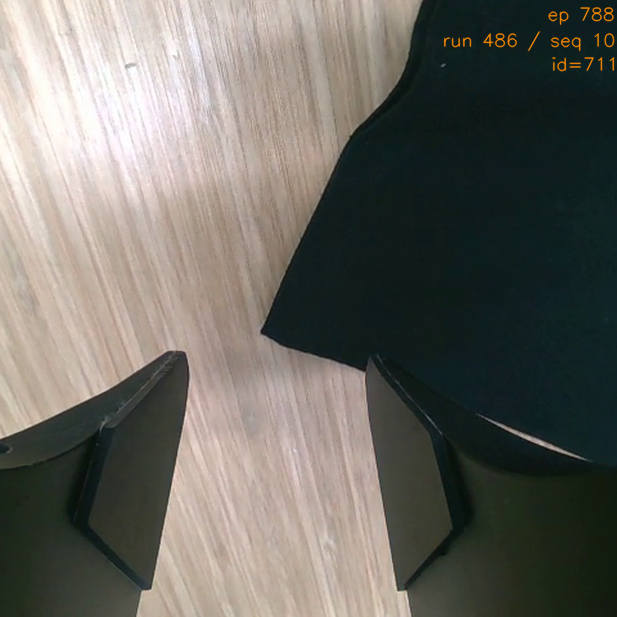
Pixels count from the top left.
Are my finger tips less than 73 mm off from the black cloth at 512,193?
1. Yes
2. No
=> 2
